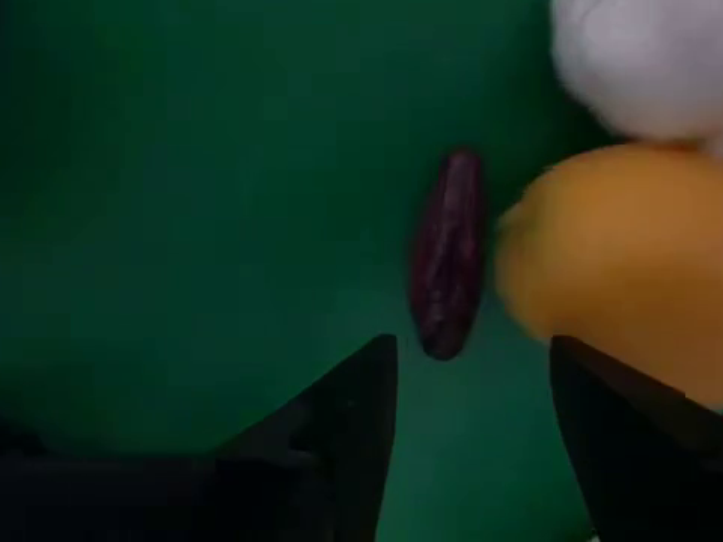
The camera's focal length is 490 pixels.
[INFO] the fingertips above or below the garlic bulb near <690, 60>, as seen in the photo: Below
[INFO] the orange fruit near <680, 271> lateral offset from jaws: Right by 1.7 inches
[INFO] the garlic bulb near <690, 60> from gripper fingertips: 2.9 inches
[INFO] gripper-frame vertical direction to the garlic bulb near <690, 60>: Up
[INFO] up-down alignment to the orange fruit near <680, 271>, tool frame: Up by 0.8 inches
